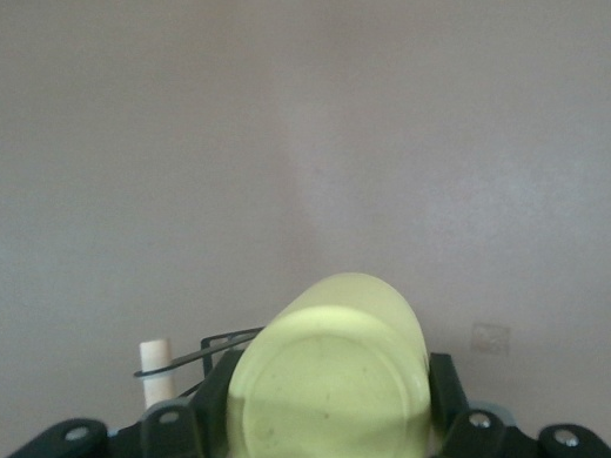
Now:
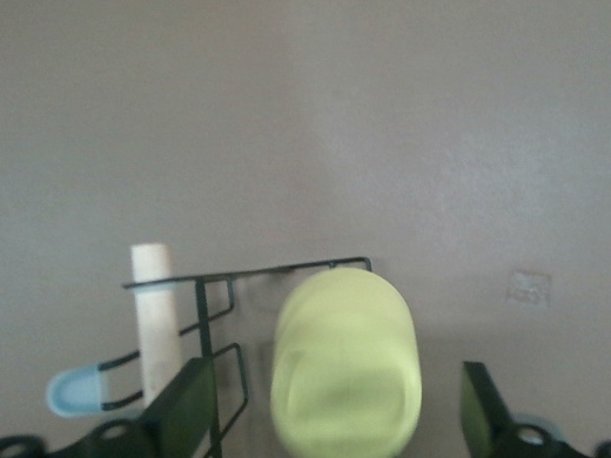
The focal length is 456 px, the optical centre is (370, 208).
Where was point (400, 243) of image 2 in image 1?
hidden
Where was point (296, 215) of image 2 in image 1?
[286, 279]
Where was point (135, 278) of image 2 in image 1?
[143, 369]
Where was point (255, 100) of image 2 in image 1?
[248, 179]
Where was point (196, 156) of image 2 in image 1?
[199, 229]
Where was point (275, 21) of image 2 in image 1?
[263, 109]
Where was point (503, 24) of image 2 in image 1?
[459, 105]
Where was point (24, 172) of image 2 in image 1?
[52, 246]
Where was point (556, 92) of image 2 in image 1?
[507, 164]
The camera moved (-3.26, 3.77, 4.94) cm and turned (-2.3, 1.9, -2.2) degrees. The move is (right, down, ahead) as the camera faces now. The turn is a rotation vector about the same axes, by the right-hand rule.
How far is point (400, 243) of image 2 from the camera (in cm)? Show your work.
In image 1: hidden, so can't triangulate
Depth by eye ≈ 33.5 cm
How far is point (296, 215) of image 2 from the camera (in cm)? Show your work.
In image 1: (286, 279)
Lens distortion: small
With the camera's turn undone = (286, 279) rotated by (2.3, -1.9, 2.2) degrees = (268, 257)
Disparity in y = 257 - 215 = 42 px
Pixels from centre = 257 - 208 = 49 px
Depth = (focal length · move down - pixels from centre · move ahead) / disparity = (456 · 3.77 - 49 · 4.94) / 42 = (1719.12 - 242.06) / 42 = 1477.06 / 42 = 35.2 cm
